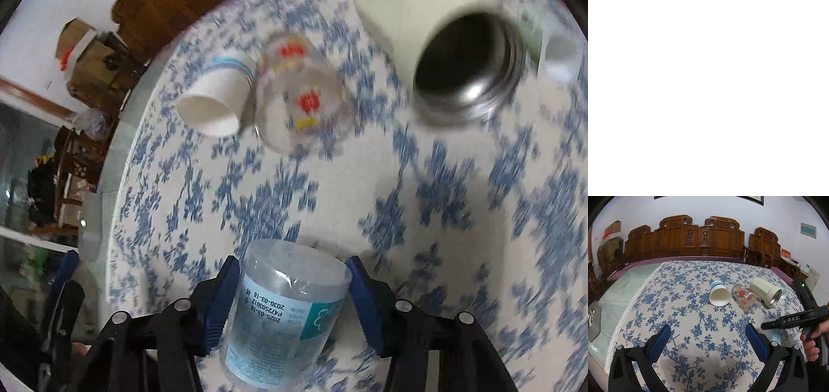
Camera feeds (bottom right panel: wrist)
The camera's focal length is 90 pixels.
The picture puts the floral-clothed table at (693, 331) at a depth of 232 mm.
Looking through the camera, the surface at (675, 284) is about 406 mm away.
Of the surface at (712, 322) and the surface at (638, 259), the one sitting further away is the surface at (638, 259).
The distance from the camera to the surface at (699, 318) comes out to 268 mm.
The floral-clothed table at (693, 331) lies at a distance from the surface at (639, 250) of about 1656 mm.
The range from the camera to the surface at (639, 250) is 1082 mm.
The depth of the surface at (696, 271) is 521 mm.
